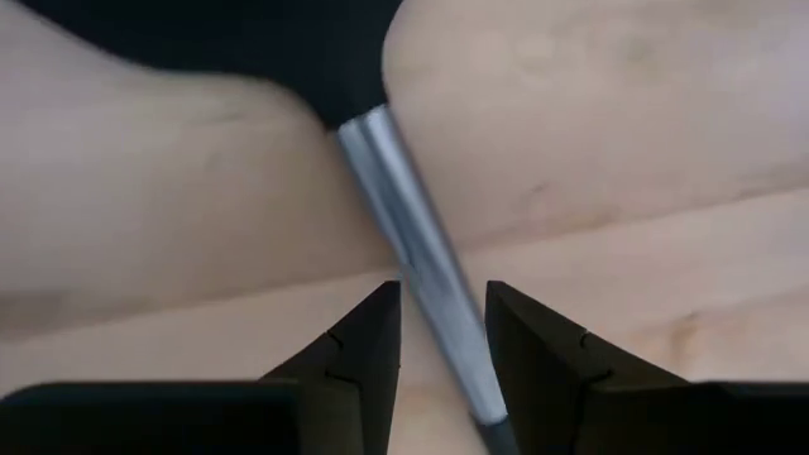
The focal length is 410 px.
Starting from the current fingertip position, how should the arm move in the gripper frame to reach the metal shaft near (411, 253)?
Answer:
left: 0.4 in; up: 0.3 in; forward: 0.6 in
